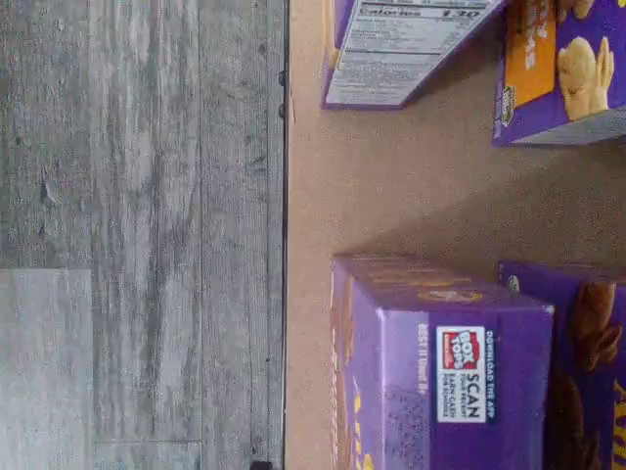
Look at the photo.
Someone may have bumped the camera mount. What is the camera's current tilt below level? 88°
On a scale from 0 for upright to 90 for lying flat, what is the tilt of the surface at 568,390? 2°
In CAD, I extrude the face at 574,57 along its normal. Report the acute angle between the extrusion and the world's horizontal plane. 3°
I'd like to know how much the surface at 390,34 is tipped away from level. 90°
